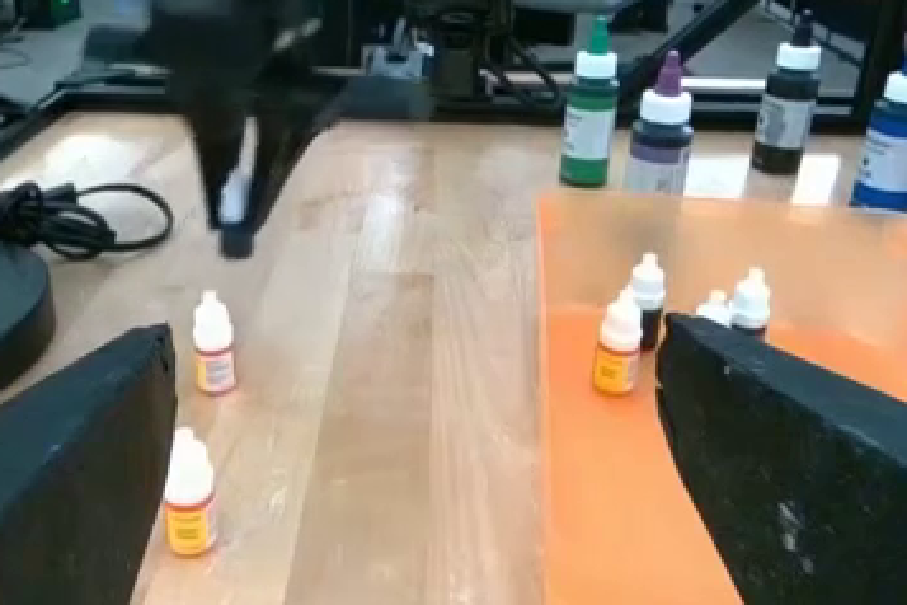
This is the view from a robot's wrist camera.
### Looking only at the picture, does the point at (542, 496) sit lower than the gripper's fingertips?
yes

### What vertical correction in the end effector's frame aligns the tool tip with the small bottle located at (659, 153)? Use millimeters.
90 millimeters down

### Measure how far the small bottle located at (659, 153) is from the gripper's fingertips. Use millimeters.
432 millimeters

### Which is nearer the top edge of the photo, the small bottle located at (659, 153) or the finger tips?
the small bottle located at (659, 153)

